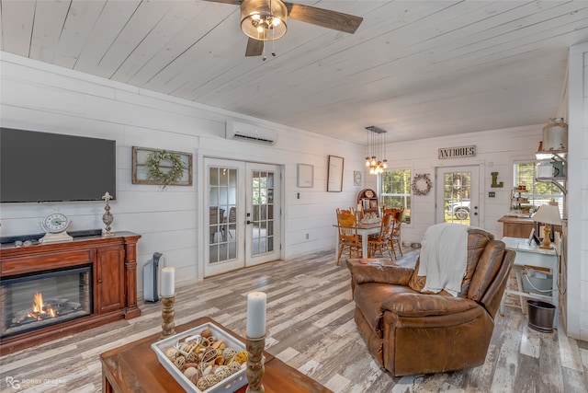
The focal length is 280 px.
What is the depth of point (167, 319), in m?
1.595
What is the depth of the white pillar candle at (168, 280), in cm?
156.6
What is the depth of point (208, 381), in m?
1.195
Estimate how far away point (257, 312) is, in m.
1.069
